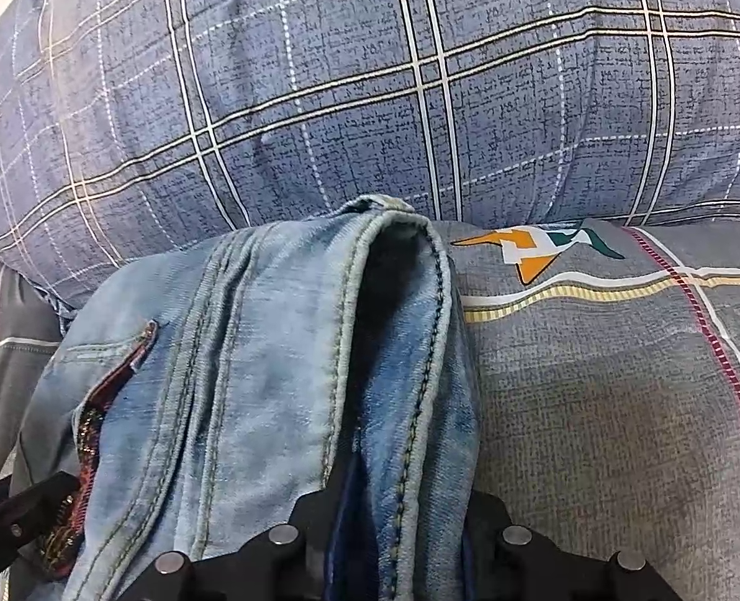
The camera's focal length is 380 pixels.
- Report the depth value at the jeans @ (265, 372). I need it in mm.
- 107mm.
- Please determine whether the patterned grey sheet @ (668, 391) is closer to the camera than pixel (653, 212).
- Yes.
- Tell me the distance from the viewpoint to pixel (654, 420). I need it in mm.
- 96mm.
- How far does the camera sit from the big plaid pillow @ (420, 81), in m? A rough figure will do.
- 0.22m.
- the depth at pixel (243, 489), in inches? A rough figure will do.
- 4in.
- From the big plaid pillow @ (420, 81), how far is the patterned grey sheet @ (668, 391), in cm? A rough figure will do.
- 22cm.
